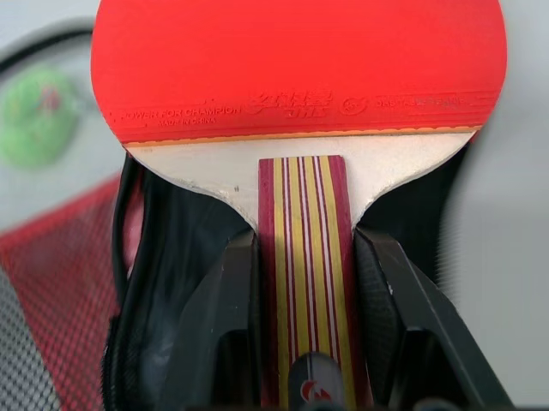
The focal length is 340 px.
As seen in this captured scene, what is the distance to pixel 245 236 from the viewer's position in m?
0.083

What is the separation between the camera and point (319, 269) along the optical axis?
0.081m

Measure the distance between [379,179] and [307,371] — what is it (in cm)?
5.8

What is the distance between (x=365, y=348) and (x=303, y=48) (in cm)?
9.1

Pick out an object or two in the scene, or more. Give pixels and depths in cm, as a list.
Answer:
- striped wooden handle [304,249]: 8.3 cm

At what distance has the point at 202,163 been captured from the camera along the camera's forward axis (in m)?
0.106

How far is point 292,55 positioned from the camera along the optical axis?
0.360 ft

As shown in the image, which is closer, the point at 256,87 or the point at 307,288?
the point at 307,288

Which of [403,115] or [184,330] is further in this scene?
[403,115]

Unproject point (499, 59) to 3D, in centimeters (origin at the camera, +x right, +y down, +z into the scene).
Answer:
(7.3, -4.6, 10.6)

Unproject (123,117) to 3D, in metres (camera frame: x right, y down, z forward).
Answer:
(-0.048, -0.028, 0.109)

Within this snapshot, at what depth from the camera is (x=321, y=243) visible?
84 millimetres

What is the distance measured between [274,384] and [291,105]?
80mm

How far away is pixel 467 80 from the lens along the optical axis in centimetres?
10.5

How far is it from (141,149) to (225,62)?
39 millimetres

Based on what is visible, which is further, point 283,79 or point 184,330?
point 283,79

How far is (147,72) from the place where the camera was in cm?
11.0

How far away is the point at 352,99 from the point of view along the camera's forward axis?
0.107 meters
